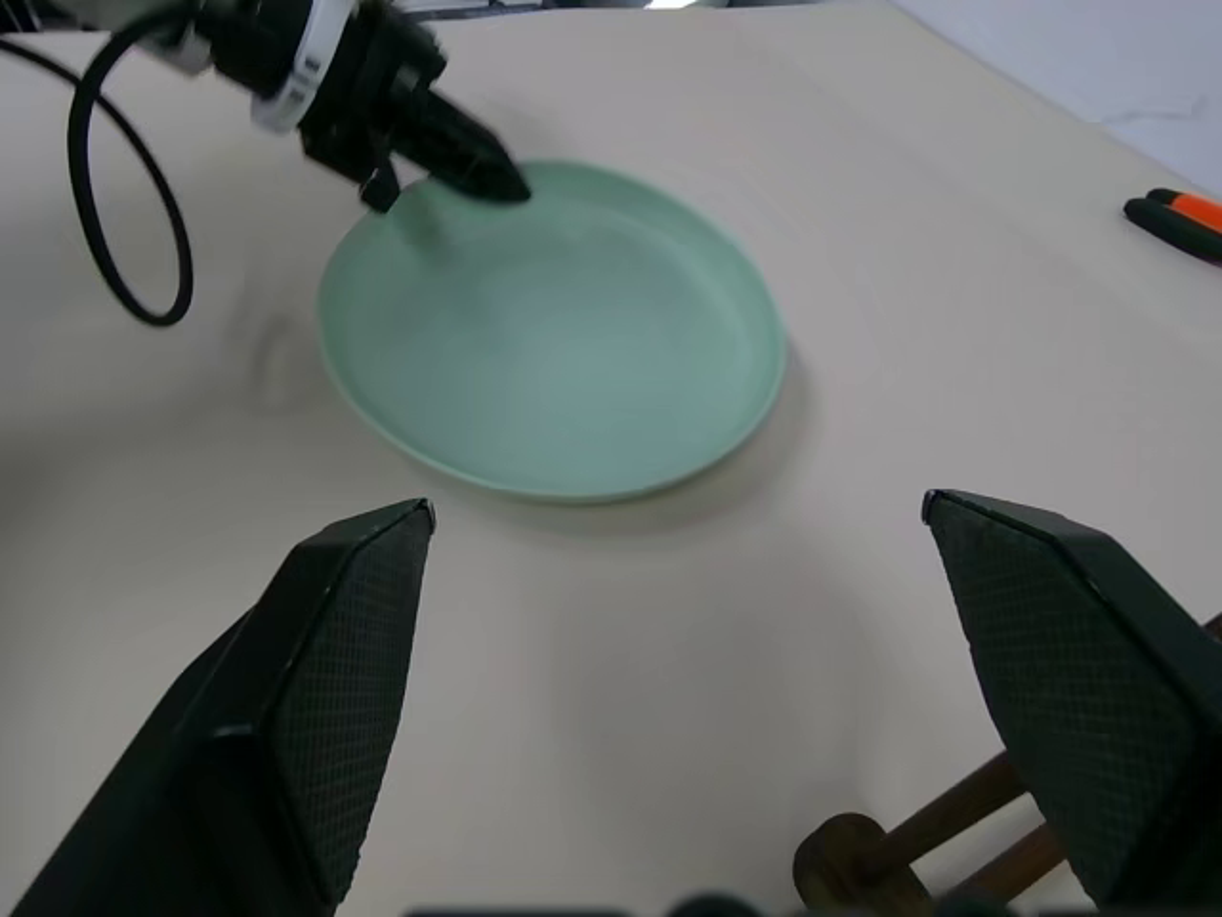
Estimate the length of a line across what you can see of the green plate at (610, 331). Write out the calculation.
Physical size ≈ 19.4 cm
Opposite edges: (321, 331), (781, 331)
Apparent size = 781 - 321 = 460 px
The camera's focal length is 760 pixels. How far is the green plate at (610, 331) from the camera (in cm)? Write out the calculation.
Distance = focal length * physical size / apparent size = 760 * 19.4 / 460 = 32.1 cm
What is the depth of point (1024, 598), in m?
0.081
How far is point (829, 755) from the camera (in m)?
0.233
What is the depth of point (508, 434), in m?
0.299
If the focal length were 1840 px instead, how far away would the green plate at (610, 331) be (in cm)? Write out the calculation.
Distance = focal length * physical size / apparent size = 1840 * 19.4 / 460 = 77.6 cm
